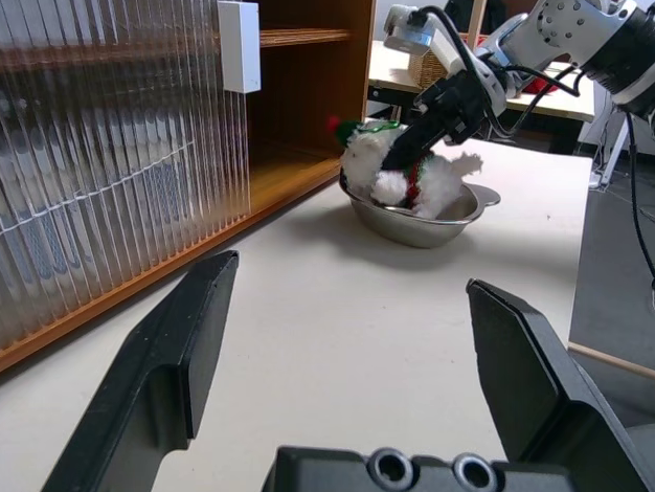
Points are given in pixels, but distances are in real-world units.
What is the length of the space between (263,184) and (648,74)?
0.342 meters

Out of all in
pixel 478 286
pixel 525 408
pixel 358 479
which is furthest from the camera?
pixel 478 286

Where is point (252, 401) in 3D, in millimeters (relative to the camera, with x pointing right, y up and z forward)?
(-41, -85, 223)

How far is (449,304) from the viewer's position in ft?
0.992

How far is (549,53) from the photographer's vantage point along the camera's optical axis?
348 millimetres

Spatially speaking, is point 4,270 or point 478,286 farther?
point 4,270

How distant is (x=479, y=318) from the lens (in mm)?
103

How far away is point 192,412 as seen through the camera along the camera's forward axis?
0.072 metres

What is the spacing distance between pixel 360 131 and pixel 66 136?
24.4cm

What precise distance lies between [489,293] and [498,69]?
0.330 m

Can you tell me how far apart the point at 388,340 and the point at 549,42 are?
0.286 m

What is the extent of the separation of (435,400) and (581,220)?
0.313m

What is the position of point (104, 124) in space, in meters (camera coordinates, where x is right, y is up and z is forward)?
(-0.128, 0.070, 0.235)

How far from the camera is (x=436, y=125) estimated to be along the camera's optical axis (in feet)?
1.189

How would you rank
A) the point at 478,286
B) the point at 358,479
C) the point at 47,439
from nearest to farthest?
the point at 358,479, the point at 478,286, the point at 47,439

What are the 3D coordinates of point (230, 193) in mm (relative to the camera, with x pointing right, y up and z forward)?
(-80, 44, 340)

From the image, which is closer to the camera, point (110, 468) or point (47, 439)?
point (110, 468)

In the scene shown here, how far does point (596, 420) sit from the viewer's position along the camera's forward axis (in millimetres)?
66

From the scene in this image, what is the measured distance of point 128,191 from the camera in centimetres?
25.9

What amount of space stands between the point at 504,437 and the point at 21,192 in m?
0.239

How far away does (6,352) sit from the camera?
22.0 centimetres

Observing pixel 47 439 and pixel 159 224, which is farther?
pixel 159 224

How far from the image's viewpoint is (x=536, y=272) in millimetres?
346
